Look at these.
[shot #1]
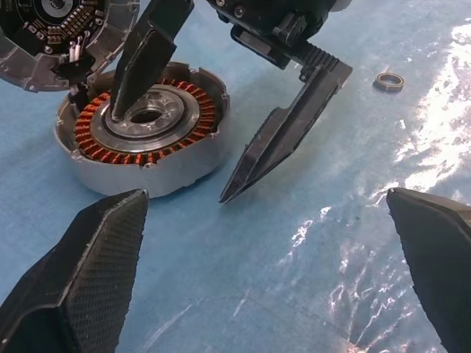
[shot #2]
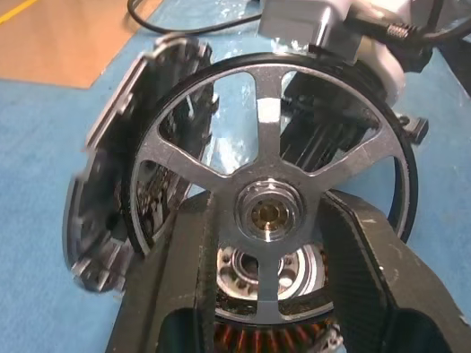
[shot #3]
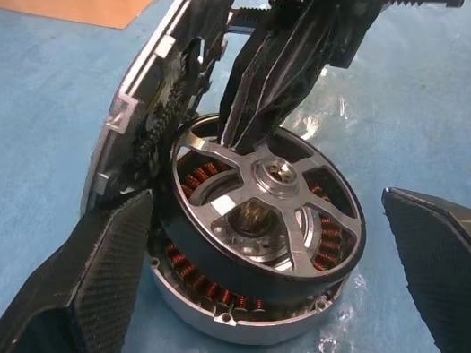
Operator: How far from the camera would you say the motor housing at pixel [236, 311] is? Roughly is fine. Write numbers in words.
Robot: Twelve centimetres.
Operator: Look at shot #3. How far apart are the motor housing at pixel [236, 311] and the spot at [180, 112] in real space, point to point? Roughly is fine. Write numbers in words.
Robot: Seven centimetres.
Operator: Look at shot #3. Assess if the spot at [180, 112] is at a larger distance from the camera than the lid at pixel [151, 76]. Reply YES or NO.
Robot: YES.
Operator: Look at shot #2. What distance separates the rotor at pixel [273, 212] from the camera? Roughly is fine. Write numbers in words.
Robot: Nine centimetres.
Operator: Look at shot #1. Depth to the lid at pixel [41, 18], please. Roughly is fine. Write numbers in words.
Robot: Seventeen centimetres.
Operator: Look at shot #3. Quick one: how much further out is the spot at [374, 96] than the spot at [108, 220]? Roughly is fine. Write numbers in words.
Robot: Eighteen centimetres.
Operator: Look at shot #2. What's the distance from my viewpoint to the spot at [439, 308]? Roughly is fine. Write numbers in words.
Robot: Six centimetres.
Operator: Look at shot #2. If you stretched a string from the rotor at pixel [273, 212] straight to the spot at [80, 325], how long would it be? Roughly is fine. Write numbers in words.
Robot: Twelve centimetres.
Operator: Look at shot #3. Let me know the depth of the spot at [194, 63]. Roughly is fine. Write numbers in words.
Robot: Eleven centimetres.
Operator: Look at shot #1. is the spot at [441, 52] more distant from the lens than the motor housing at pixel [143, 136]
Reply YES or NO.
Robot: YES.
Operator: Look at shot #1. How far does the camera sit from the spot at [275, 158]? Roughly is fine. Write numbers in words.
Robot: Sixteen centimetres.
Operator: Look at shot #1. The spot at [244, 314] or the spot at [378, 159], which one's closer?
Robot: The spot at [244, 314].
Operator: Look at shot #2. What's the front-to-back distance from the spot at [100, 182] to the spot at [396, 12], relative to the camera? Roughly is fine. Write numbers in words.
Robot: Ten centimetres.
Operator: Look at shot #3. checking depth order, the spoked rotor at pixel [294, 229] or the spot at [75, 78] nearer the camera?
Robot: The spoked rotor at pixel [294, 229].
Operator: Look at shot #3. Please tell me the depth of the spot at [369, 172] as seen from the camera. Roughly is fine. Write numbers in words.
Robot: Twenty-one centimetres.
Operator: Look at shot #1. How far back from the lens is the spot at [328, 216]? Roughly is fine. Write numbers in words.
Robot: Seventeen centimetres.
